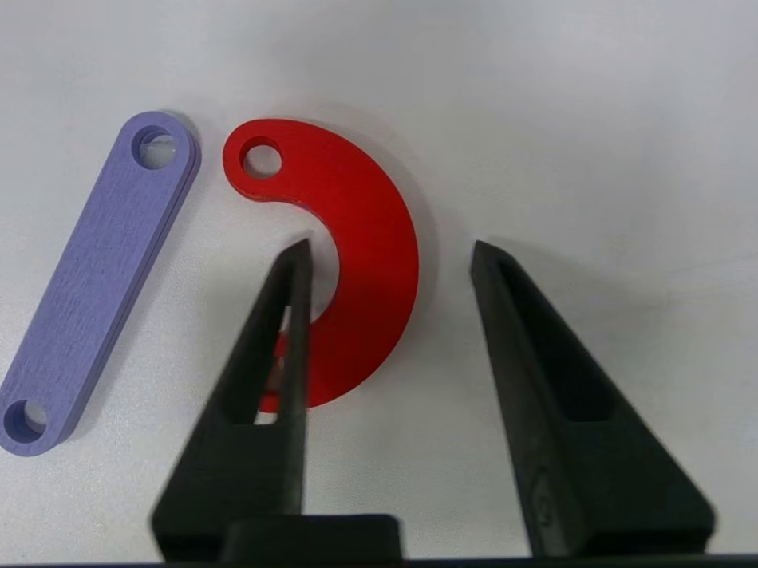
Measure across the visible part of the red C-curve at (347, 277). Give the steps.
Real size ≈ 6.1 cm
Opposite edges: (291, 121), (379, 365)
Apparent size = √((379 − 291)² + (365 − 121)²) = 259 px
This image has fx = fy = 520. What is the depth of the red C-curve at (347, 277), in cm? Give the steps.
Depth = focal length × real size ÷ apparent size = 520 × 6.1 ÷ 259 = 12.2 cm
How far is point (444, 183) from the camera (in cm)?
13.1
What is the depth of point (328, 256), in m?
0.129
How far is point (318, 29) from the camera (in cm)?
13.1
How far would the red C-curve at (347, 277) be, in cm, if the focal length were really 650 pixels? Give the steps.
Depth = focal length × real size ÷ apparent size = 650 × 6.1 ÷ 259 = 15.3 cm
